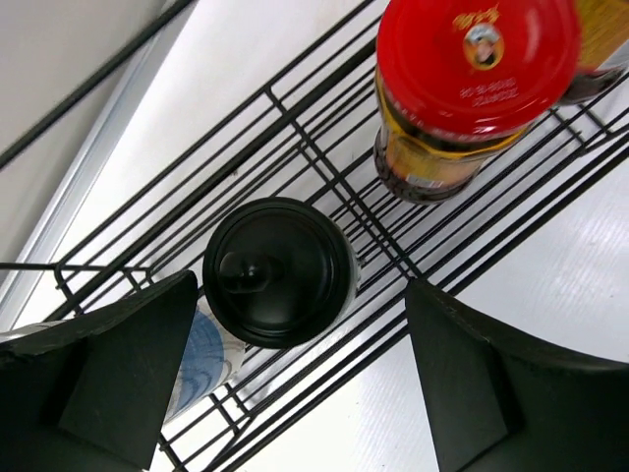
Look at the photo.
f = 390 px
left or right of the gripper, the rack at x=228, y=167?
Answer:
left
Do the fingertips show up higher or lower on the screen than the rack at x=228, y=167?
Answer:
Lower
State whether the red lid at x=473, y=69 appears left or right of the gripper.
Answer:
right
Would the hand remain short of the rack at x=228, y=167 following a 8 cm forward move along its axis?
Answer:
No
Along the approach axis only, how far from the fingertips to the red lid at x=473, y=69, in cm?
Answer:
4.2
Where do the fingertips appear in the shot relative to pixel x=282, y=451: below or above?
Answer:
Above
